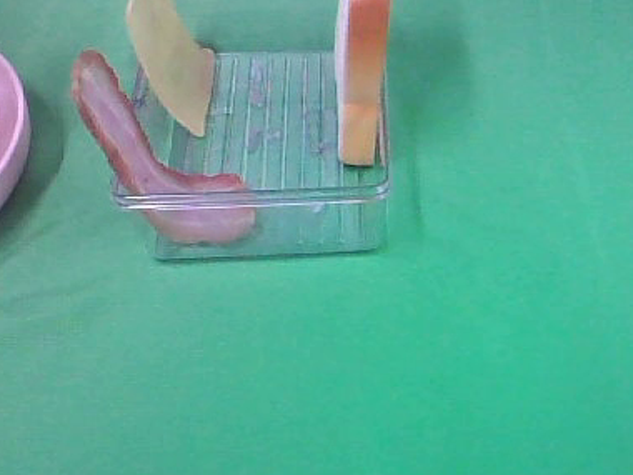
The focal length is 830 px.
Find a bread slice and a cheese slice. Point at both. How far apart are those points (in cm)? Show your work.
Bread slice: at (362, 24), depth ~ 39.3 cm
Cheese slice: at (177, 65), depth ~ 47.9 cm
Gap across the image ~ 11.1 cm
Depth gap = 47.9 - 39.3 = 8.6 cm
Straight-line distance = sqrt(gap across the image**2 + depth gap**2) = sqrt(11.1**2 + 8.6**2) = 14.0 cm
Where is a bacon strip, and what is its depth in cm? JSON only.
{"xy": [107, 110], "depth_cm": 39.1}
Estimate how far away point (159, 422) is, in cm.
38.3
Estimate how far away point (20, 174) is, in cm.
47.2
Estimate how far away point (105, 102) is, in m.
0.39
